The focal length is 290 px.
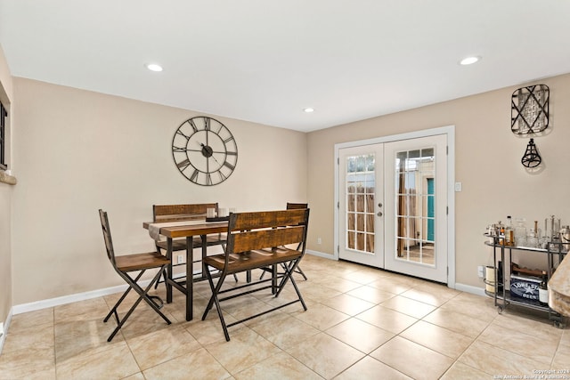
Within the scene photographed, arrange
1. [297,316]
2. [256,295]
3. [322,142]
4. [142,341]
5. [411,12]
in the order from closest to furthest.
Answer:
[411,12], [142,341], [297,316], [256,295], [322,142]

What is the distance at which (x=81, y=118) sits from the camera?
3078 millimetres

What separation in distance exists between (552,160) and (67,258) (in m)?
4.97

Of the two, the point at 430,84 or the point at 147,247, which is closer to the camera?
the point at 430,84

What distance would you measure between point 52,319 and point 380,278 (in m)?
3.60

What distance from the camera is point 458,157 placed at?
339cm

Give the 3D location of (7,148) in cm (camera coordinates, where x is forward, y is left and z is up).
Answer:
(261, 253, 38)

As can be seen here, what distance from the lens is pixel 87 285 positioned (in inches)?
123

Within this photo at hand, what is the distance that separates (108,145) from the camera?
324 cm

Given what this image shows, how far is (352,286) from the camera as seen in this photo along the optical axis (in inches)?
137

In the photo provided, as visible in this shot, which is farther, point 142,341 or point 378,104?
point 378,104

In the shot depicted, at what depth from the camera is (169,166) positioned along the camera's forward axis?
369cm

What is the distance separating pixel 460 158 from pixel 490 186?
0.44 metres

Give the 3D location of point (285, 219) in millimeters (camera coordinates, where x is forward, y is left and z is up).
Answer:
(2492, -4, -256)

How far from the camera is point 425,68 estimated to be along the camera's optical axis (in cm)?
255

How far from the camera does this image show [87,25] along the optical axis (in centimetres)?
191

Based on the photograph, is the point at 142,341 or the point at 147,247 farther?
the point at 147,247

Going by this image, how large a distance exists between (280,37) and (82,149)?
2473 millimetres

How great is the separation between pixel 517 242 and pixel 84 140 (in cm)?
455

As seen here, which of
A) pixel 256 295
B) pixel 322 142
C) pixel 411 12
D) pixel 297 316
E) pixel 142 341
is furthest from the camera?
pixel 322 142

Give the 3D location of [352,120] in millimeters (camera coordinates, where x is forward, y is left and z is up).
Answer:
(4453, -1048, 1083)

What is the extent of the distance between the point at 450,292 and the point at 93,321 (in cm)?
368

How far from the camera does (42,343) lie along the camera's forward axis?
2.19 metres
